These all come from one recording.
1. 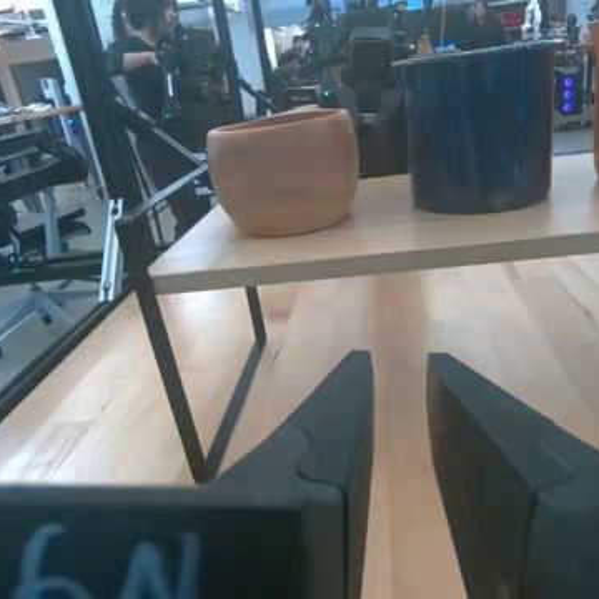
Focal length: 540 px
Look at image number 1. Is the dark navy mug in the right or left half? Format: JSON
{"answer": "right"}
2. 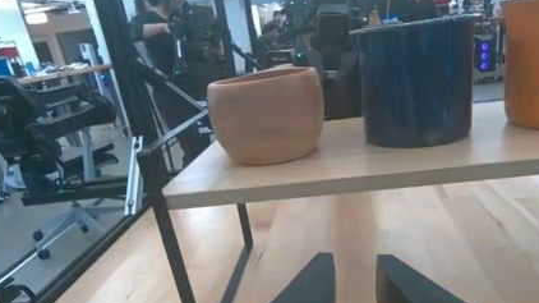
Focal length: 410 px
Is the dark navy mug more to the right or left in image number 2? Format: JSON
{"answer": "right"}
